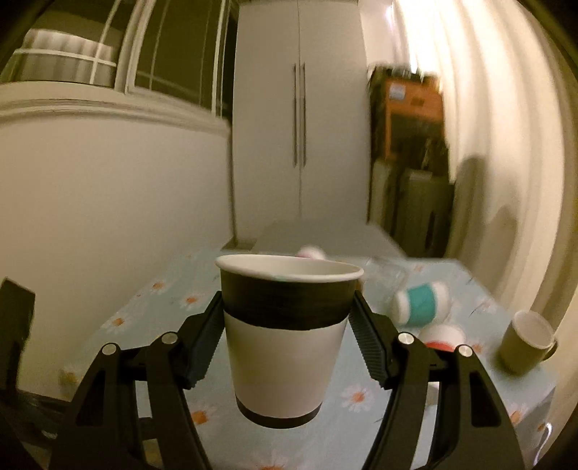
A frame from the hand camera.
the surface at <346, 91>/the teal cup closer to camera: the teal cup
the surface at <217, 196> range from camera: 1430 millimeters
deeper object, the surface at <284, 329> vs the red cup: the red cup
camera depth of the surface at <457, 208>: 883 millimeters
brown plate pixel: brown plate not found
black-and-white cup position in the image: <288, 337>
